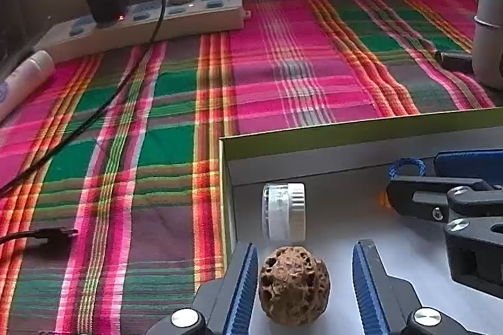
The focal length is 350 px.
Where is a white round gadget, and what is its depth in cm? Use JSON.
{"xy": [283, 200], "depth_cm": 15.2}
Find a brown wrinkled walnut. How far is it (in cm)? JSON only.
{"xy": [292, 276], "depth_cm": 12.4}
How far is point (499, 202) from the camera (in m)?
0.10
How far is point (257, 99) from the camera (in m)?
0.25
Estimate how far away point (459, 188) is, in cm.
12.3
